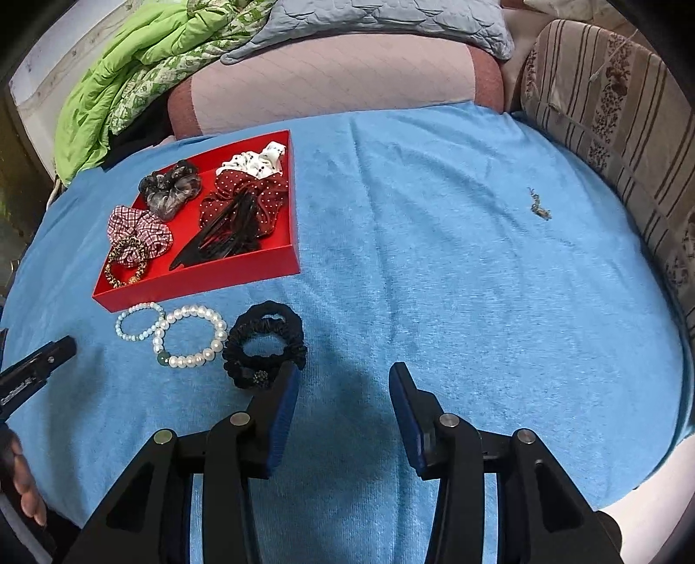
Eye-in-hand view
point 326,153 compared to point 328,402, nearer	Point 328,402.
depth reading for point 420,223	24.5 cm.
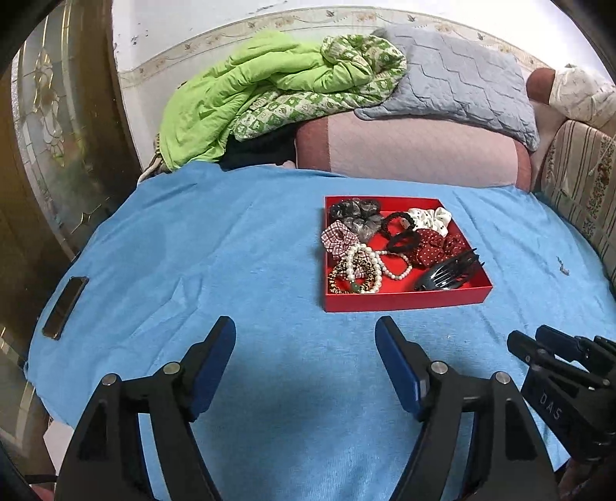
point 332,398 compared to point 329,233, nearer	Point 332,398.
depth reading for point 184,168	61.9 cm.
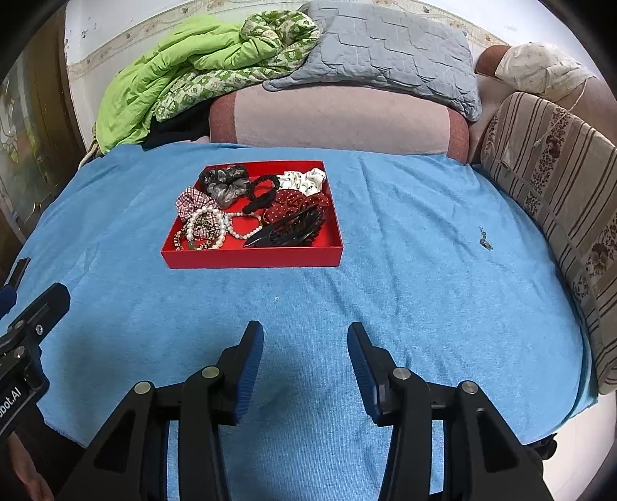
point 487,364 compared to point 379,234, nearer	Point 487,364.
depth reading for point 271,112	53.7 cm.
